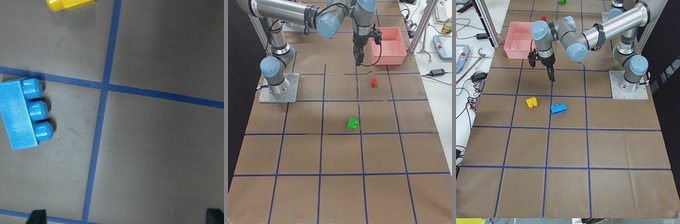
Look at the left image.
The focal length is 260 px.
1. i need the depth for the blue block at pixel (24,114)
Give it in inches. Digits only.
14.0
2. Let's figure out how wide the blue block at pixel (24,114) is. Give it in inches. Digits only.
2.5
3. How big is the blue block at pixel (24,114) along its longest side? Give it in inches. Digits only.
3.8
